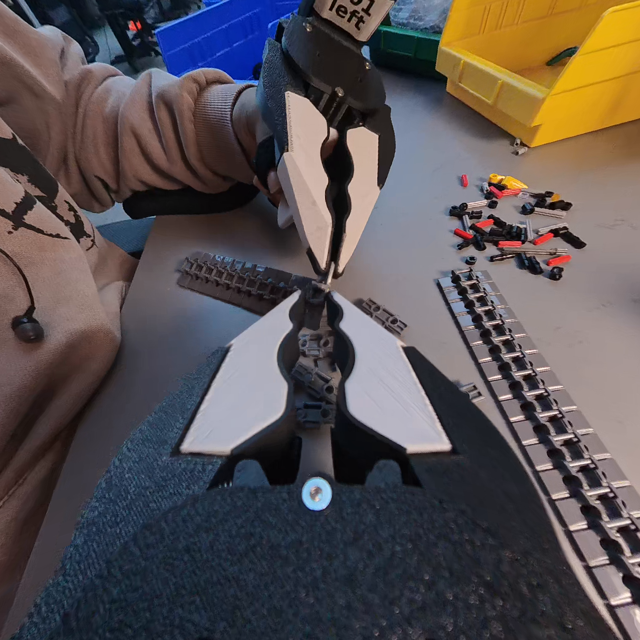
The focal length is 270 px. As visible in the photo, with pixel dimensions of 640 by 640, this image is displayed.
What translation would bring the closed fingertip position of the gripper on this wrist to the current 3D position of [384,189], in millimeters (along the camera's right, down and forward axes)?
(68, -124, 132)

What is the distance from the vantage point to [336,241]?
0.149 m

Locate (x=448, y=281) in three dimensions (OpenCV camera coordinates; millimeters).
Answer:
(99, -29, 207)

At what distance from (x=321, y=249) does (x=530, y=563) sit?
5.13 inches

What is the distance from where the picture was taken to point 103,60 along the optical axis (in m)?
3.244

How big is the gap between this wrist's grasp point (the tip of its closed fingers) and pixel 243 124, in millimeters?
179

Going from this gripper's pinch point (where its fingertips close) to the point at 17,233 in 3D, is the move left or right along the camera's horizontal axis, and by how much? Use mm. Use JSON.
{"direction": "left", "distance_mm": 202}

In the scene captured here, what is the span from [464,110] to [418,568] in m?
0.479

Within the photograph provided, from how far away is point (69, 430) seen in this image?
0.182 meters

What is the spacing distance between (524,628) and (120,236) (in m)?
0.479

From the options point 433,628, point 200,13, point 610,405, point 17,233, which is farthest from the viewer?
point 200,13

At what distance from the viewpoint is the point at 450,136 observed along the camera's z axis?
0.326 m

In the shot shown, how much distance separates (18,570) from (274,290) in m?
0.219

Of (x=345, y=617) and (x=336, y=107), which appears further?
(x=336, y=107)

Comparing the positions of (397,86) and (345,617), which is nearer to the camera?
(345,617)

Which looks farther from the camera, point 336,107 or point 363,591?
point 336,107

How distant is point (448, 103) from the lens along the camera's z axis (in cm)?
37.2

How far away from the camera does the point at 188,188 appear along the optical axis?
1.008ft

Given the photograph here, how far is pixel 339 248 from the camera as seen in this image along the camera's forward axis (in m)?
0.147

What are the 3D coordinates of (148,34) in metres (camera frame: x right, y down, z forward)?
(-2.116, -3.526, 3.312)

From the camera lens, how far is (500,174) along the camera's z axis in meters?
0.274

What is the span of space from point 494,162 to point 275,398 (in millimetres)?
345

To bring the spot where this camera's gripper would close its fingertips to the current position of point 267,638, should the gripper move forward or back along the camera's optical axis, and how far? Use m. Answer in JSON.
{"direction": "back", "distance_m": 0.116}

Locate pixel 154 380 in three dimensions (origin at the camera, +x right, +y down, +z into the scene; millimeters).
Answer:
(-121, 44, 197)

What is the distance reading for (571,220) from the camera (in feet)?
0.748

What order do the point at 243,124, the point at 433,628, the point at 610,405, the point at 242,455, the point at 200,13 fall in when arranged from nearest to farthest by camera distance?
the point at 433,628 < the point at 242,455 < the point at 610,405 < the point at 243,124 < the point at 200,13

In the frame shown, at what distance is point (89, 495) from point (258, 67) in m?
0.643
